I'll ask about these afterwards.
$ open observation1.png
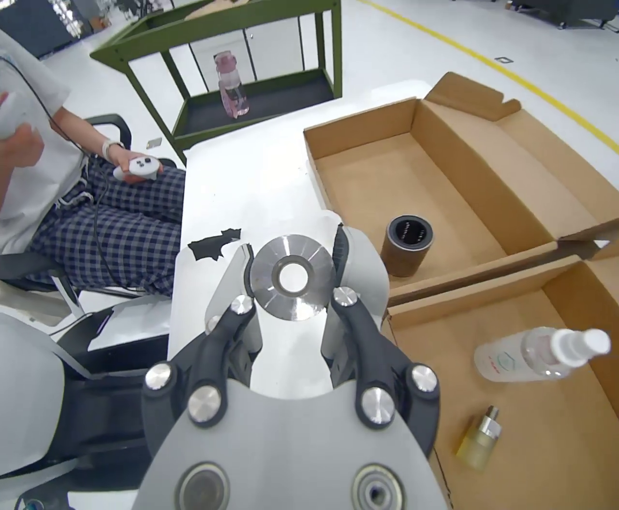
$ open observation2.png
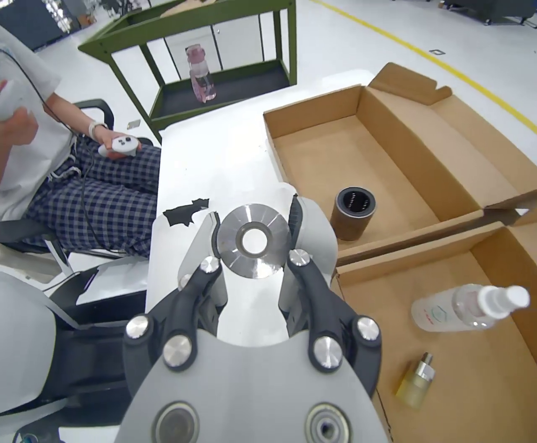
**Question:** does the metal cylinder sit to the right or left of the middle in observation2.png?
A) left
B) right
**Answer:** B) right

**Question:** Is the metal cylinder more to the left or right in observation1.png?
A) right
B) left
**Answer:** A) right

